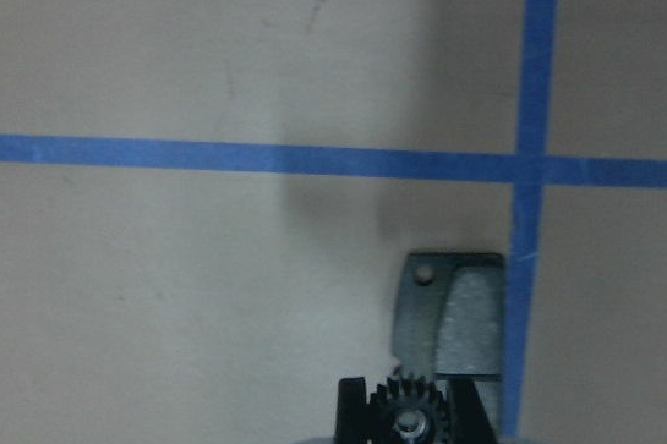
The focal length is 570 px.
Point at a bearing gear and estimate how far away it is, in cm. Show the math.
Pixel: (409, 410)
Opposite edges: (372, 420), (448, 420)
Span in pixels = 448 - 372 = 76 px
True span ≈ 1.8 cm
Distance = focal length * true span / span in pixels = 570 * 1.8 / 76 = 13.5 cm
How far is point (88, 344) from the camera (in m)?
0.219
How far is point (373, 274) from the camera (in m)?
0.206
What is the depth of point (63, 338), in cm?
21.9
